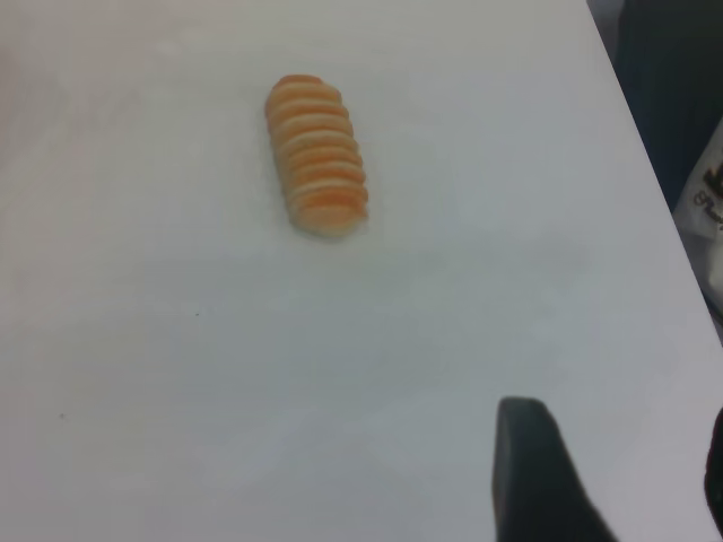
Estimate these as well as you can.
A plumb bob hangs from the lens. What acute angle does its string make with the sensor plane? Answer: Approx. 59 degrees
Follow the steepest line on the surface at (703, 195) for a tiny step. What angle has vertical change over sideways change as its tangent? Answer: Approx. 87 degrees
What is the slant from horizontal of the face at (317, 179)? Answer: Approx. 7 degrees
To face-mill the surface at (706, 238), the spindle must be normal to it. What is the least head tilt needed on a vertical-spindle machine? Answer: Approx. 90 degrees
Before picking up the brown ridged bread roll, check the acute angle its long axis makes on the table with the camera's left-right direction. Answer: Approx. 77 degrees
